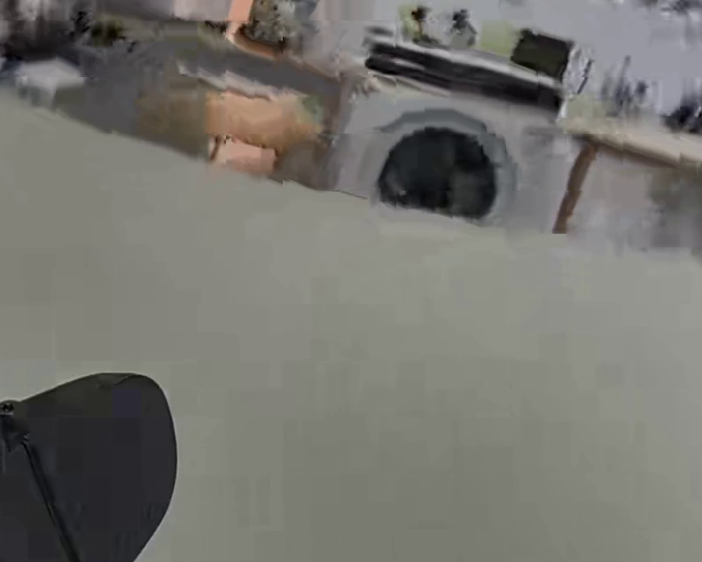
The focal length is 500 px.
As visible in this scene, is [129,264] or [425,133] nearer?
[129,264]

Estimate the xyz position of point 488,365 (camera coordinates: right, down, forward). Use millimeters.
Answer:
(144, 96, 535)

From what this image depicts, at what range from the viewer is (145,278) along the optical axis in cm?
56.9

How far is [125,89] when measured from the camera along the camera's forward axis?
4.139 m

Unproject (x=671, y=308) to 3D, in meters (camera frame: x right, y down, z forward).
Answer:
(0.490, 0.069, 0.688)

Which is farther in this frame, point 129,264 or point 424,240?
point 424,240

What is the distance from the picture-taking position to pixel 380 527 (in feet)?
1.138

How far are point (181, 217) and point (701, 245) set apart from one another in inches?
132.43

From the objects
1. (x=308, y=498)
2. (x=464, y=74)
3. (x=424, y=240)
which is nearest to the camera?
(x=308, y=498)

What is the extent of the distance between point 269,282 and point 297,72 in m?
1.033

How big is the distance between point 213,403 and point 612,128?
1429mm

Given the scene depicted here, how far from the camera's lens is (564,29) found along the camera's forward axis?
6863mm

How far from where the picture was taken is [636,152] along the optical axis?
1247 mm

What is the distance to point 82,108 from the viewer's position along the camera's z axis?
1841mm

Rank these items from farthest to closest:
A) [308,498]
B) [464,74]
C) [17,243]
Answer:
[464,74], [17,243], [308,498]

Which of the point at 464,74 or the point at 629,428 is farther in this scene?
the point at 464,74

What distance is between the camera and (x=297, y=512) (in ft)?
1.149

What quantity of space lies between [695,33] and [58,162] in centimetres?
841.3

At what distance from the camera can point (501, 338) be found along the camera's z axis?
0.588 meters

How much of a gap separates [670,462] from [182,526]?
0.412 m

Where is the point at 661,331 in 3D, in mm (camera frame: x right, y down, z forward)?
(427, 95, 626)

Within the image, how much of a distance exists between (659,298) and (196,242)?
709mm

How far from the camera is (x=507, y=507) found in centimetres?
36.8
